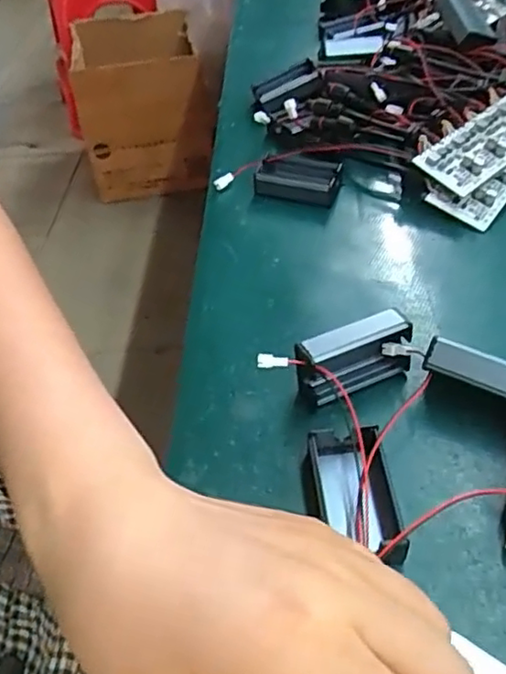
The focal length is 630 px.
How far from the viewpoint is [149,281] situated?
165.0cm

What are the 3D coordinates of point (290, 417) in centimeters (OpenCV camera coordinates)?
(1.7, 3.6, 28.7)

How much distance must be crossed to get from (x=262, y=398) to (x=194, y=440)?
1.49 inches

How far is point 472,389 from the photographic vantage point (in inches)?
11.58

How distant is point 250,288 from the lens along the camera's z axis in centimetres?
34.0

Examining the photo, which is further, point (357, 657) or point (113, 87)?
point (113, 87)

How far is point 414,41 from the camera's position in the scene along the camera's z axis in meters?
0.45

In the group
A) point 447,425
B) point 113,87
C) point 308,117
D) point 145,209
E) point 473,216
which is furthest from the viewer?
point 145,209

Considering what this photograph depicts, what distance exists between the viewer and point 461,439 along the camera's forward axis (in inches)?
10.97

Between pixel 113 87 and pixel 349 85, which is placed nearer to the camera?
pixel 349 85

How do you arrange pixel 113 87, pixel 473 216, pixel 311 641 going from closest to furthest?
1. pixel 311 641
2. pixel 473 216
3. pixel 113 87

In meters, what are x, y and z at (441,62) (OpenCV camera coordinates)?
(0.135, -0.196, 0.434)

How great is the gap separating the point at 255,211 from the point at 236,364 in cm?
13.3

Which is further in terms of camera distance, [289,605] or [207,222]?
[207,222]

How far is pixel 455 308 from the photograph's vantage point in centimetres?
33.2

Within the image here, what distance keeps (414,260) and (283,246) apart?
0.254ft

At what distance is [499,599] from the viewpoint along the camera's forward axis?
9.01 inches

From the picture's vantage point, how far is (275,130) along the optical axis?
1.477ft

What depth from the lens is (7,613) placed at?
0.28 m

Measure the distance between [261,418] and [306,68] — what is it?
309mm

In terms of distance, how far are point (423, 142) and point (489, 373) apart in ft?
0.63

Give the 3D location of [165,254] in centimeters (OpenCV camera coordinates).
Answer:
(-22.5, -21.4, 160.0)

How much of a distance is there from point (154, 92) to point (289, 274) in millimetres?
1147
